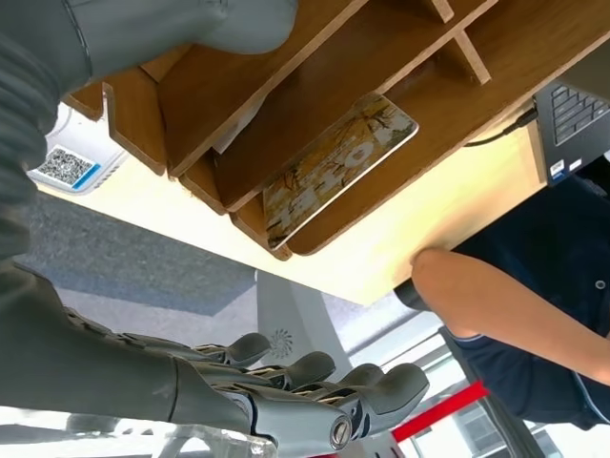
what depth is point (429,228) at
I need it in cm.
roughly 49.5 centimetres
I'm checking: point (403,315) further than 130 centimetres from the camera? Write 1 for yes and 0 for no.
1
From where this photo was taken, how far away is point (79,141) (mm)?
roughly 205 millimetres
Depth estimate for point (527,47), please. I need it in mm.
roughly 134 millimetres
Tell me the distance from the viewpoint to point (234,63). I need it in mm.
roughly 140 millimetres
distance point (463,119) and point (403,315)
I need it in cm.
roughly 317.0 centimetres
